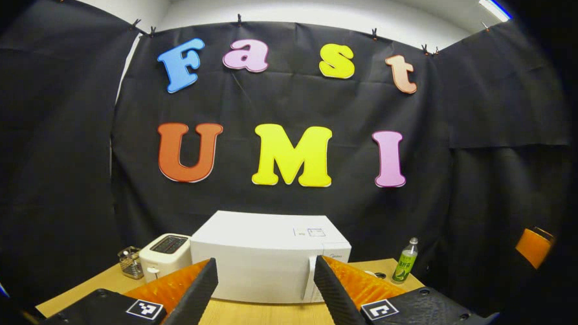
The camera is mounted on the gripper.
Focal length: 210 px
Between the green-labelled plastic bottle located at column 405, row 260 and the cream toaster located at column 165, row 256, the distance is 72.7 centimetres.
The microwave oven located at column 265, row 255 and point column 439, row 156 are 100.2 centimetres apart.
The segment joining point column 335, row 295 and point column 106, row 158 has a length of 104.6 centimetres.
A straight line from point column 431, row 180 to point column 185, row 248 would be 110.6 centimetres long.
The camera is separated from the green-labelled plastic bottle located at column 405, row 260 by 53.3 centimetres.
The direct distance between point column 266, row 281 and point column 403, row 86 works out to 113.7 centimetres.
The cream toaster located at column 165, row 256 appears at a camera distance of 41.9 centimetres.
